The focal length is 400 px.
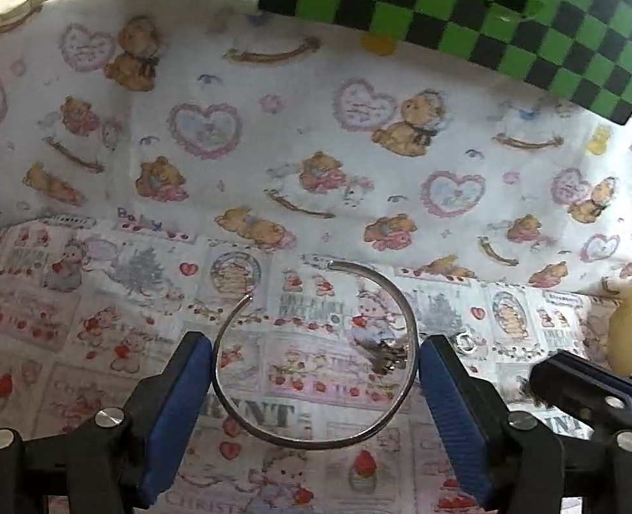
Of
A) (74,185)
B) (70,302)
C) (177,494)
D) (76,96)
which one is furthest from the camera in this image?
(74,185)

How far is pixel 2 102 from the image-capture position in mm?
151

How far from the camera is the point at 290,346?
19.1 cm

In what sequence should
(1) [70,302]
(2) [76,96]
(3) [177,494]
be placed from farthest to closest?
(1) [70,302], (2) [76,96], (3) [177,494]

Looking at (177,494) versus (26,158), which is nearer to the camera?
(177,494)

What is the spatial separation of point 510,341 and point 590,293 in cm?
11.7

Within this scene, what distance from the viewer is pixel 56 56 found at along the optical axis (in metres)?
0.140

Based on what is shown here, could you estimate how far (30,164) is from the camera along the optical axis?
18.6cm

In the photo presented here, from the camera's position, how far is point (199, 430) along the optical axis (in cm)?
15.2

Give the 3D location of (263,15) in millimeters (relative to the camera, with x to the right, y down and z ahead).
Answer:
(-21, -96, 137)

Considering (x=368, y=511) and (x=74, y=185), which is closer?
(x=368, y=511)

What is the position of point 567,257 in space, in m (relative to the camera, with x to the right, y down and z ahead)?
(0.175, 0.003, 0.238)

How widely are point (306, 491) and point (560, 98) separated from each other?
211 mm

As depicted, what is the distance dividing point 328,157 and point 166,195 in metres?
0.091

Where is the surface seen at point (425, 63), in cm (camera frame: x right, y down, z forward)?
(4.7, -8.1, 15.0)

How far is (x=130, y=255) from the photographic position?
0.683ft

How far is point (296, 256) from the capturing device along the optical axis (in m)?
0.232

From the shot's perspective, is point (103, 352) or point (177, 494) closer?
point (177, 494)

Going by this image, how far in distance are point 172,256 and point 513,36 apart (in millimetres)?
200

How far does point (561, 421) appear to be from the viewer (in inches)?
7.43

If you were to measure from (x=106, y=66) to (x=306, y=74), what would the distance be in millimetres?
94

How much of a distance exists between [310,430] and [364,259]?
0.111 meters

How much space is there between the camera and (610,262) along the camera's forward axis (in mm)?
242
